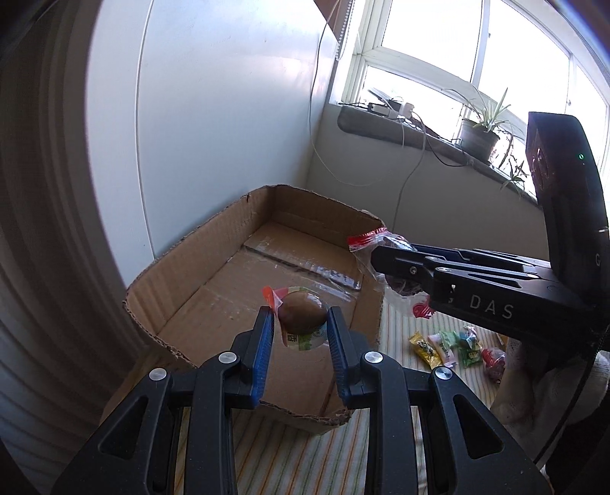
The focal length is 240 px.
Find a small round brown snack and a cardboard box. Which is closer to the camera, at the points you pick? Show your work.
Small round brown snack: pixel (301, 313), depth ≈ 11.5 cm
Cardboard box: pixel (280, 236), depth ≈ 31.5 cm
Comparison: 11.5 < 31.5
Closer: small round brown snack
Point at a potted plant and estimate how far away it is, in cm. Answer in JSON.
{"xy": [477, 138], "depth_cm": 50.3}
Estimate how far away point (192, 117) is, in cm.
14.7
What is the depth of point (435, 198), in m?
0.61
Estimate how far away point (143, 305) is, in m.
0.14
